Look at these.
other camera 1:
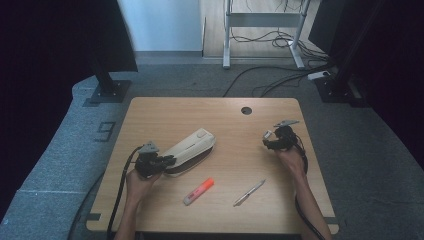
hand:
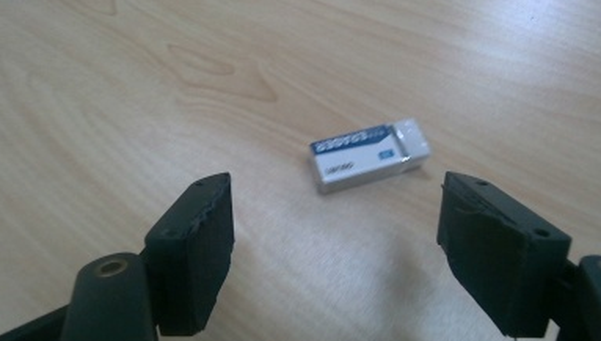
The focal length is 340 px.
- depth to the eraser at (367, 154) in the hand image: 127 millimetres
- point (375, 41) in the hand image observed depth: 169 millimetres
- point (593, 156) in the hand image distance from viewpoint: 140 millimetres
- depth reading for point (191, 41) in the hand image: 167 millimetres
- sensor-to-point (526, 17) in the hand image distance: 178 millimetres
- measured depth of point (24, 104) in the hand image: 149 millimetres
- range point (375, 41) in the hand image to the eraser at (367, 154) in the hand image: 72 millimetres
